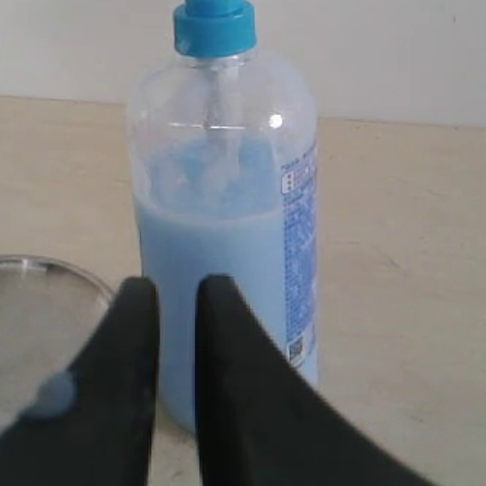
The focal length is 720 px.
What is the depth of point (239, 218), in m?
0.297
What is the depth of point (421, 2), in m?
0.602
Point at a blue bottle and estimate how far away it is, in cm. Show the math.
Pixel: (221, 121)
Edge pixels: (131, 165), (314, 142)
Size in pixels = √((314 − 131)² + (165 − 142)²) = 184 px
Actual size ≈ 8.1 cm
Distance = focal length × actual size ÷ size in pixels = 720 × 8.1 ÷ 184 = 31.7 cm
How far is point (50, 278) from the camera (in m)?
0.480
